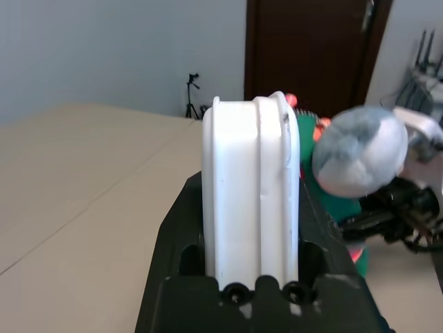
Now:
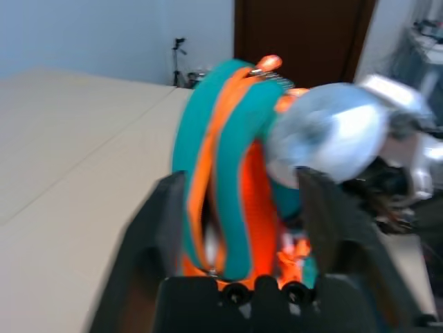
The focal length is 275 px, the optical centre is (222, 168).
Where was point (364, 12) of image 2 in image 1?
[368, 53]
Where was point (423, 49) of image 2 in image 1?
[427, 87]
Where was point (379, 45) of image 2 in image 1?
[384, 83]
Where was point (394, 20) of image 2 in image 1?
[397, 61]
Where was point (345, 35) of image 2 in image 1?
[351, 74]
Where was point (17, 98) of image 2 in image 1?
[53, 126]
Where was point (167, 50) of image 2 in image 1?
[182, 84]
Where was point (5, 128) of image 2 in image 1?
[45, 152]
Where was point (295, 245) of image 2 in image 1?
hidden
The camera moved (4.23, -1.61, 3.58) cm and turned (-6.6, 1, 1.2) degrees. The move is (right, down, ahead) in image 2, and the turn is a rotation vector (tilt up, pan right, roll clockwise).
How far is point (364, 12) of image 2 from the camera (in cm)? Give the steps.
Same point in image 1: (368, 53)
Lens distortion: small
With the camera's turn undone = (368, 53) rotated by (6.6, -1, -1.2) degrees = (367, 12)
Parallax in x = 367 − 364 = 3 px, too small to triangulate
Depth by eye ≈ 182.1 cm
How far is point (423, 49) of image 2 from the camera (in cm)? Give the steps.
Same point in image 1: (427, 87)
Lens distortion: small
With the camera's turn undone = (427, 87) rotated by (6.6, -1, -1.2) degrees = (426, 48)
Parallax in x = 426 − 423 = 3 px, too small to triangulate
Depth by eye ≈ 147.5 cm
